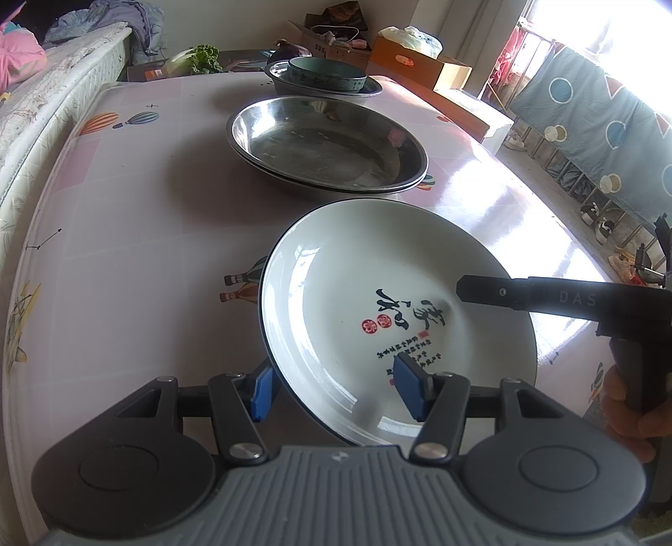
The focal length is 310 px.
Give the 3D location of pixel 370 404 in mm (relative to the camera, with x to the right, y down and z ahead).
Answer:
(18, 64, 161)

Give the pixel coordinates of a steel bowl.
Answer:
(370,87)

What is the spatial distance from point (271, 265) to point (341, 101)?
0.879 feet

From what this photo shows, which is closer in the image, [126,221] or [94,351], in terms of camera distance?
[94,351]

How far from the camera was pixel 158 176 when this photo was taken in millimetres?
240

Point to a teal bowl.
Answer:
(326, 74)

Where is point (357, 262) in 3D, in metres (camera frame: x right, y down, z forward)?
(0.013, -0.016, 0.216)

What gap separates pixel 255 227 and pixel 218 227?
0.03m

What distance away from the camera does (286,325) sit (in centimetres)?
16.7

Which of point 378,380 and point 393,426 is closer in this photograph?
point 393,426

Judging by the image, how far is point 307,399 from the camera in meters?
0.13

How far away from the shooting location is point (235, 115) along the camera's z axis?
25.7 cm

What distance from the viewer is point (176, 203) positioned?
0.22 m

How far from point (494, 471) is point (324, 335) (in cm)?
13.7

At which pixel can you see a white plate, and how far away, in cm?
(378, 311), 20.1 cm

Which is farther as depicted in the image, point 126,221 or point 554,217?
point 554,217

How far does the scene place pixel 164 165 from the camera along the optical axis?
25.0cm

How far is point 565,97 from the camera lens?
153.8 cm

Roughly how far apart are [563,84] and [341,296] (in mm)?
2603

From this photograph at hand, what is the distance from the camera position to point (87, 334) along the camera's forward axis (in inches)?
5.72
